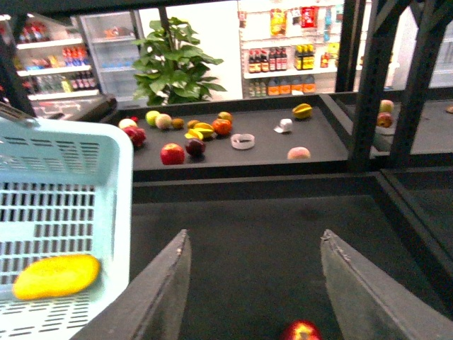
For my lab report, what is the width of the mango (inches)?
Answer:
about 2.5 inches
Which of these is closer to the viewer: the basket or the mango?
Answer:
the mango
